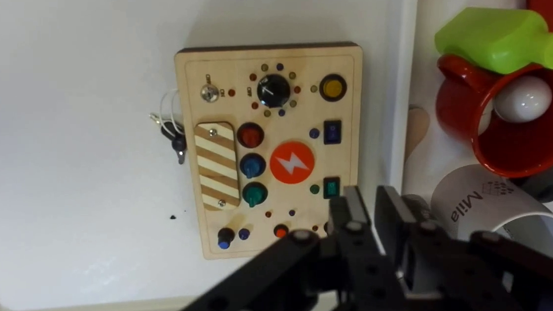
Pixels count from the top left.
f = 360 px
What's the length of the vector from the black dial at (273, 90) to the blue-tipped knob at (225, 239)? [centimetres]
approx. 14 cm
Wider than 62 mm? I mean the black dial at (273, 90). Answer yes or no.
no
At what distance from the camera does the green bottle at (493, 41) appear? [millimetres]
approx. 247 mm
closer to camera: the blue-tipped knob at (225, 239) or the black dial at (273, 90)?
the black dial
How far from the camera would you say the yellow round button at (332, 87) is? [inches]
approx. 12 in
